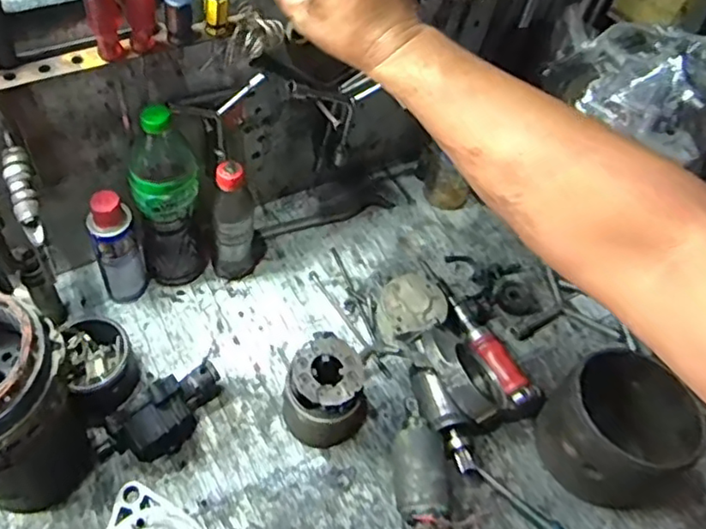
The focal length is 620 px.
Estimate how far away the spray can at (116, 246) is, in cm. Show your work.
Endpoints: (101, 189), (133, 301)
True size ≈ 13.9 cm
Apparent size = √((133 − 101)² + (301 − 189)²) = 116 px
Distance from the camera = focal length × true size / apparent size = 620 × 13.9 / 116 = 74.3 cm
